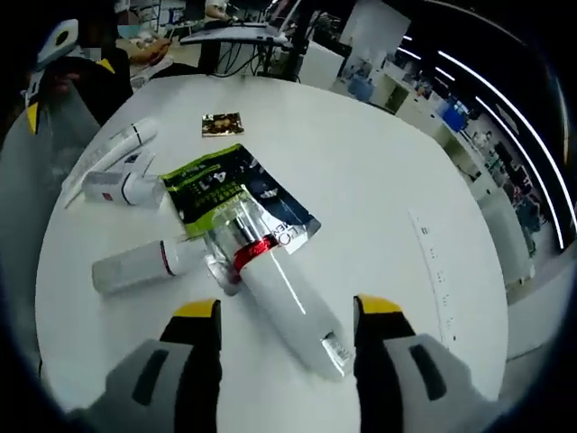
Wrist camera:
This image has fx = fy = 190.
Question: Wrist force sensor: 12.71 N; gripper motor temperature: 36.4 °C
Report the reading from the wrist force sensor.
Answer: 12.71 N

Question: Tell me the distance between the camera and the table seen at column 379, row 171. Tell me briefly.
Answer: About 30.3 centimetres from the camera.

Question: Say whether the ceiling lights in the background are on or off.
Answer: They are on.

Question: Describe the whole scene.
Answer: A gripper with yellow-tipped fingers is over a white table holding several white tubes or bottles, a green and black packet and a small gold-and-brown item. One of the white containers has a shiny red band and lies near the gripper's fingers. Behind the table is a room with equipment, cabinets and bright strip lights.

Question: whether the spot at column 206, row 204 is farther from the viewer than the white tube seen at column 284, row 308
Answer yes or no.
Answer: Yes

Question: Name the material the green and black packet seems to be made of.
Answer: Glossy plastic or foil film

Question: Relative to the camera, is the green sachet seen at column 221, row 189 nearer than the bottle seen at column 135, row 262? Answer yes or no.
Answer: No

